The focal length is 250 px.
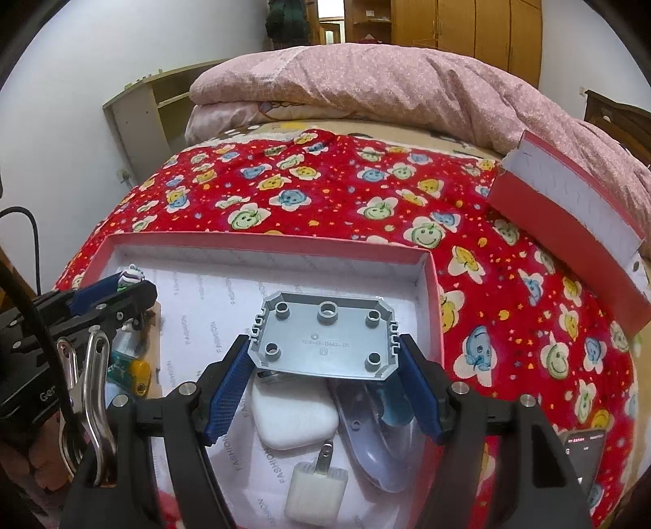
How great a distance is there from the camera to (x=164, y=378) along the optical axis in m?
0.134

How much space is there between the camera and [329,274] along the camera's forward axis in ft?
0.547

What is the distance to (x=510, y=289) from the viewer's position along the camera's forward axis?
15.8 centimetres

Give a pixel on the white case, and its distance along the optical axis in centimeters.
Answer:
(294,421), 10.4 centimeters

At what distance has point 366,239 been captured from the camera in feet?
0.635

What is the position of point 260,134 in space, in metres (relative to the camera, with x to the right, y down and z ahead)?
(-0.124, -0.263, 0.412)

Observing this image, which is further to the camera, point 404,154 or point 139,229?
point 404,154

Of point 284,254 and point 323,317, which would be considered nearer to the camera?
point 323,317

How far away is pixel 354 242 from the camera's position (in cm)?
14.7

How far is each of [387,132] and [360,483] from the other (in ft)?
1.781

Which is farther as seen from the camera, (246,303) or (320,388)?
(246,303)

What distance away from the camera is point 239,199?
26.6cm

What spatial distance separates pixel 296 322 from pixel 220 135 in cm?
62.1

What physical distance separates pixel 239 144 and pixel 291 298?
38.6 centimetres

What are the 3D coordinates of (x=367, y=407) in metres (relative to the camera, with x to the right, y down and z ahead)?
(0.021, 0.068, 0.114)

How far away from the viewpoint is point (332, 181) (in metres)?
0.283

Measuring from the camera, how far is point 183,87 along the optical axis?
995mm

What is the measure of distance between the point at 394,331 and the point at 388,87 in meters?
0.548

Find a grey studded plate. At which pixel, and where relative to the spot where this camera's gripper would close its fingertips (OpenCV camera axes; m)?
(325, 342), offset (-0.001, -0.005, -0.016)
